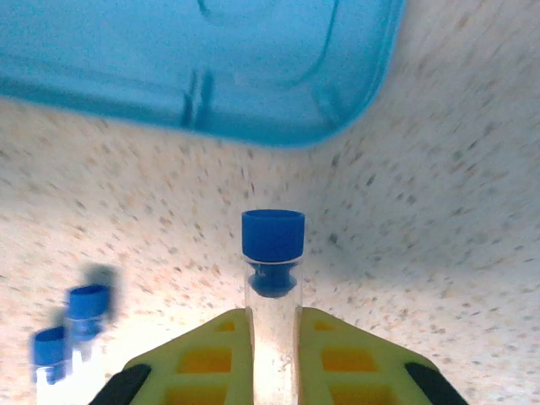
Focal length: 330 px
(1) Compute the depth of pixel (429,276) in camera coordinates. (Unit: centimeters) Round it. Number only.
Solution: 13
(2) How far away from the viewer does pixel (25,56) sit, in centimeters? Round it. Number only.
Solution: 14
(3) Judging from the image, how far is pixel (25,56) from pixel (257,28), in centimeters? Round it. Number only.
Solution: 10
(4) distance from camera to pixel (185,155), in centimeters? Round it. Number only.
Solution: 14
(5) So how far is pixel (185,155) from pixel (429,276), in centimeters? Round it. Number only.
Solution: 11
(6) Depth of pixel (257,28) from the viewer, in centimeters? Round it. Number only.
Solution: 13
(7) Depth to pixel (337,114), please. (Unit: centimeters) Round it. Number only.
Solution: 13
